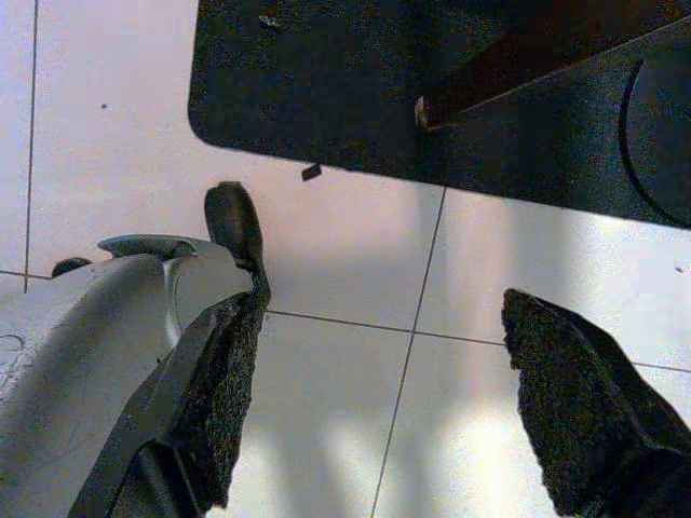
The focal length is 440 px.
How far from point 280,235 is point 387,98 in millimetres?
255

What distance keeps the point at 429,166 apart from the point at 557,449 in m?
0.61

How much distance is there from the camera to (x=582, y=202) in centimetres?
69.5

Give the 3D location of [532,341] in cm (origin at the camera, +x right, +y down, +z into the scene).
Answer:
(4.3, 2.0, 9.9)

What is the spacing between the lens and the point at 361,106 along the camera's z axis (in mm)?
634

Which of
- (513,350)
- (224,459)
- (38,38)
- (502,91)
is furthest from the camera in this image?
(38,38)

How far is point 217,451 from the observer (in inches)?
3.04

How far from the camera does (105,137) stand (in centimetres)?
61.4

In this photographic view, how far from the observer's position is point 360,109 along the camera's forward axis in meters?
0.64

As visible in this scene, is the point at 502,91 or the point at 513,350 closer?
the point at 513,350

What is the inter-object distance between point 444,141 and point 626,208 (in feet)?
1.05

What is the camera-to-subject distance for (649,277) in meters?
0.73

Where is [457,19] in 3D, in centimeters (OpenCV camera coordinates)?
(15.9, -33.4, 62.6)

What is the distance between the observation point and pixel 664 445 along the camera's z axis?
65 mm

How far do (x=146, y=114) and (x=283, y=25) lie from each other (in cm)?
23.0

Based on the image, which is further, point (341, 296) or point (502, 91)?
point (341, 296)

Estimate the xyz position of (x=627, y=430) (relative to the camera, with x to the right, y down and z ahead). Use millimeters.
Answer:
(45, 28, 69)

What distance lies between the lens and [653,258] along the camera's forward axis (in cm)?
72.1

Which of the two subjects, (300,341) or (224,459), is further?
(300,341)

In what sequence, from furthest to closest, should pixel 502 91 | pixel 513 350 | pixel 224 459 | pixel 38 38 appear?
pixel 38 38, pixel 502 91, pixel 513 350, pixel 224 459

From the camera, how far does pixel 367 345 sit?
706mm

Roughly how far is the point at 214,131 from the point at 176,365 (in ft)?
1.97
